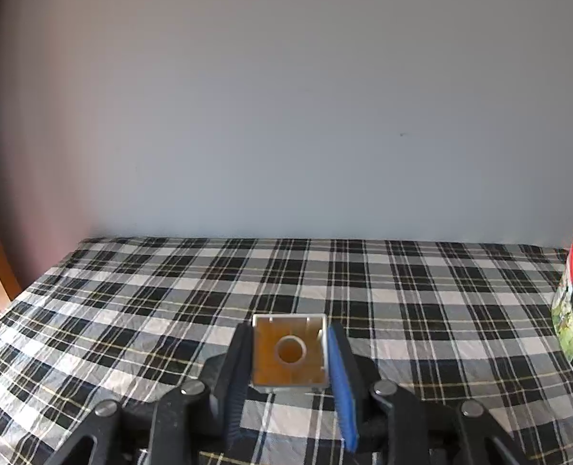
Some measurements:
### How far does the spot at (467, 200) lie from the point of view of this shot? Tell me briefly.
Close to 32.6cm.

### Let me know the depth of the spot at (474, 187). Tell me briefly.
Maybe 31.8cm.

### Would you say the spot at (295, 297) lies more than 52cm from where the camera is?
no

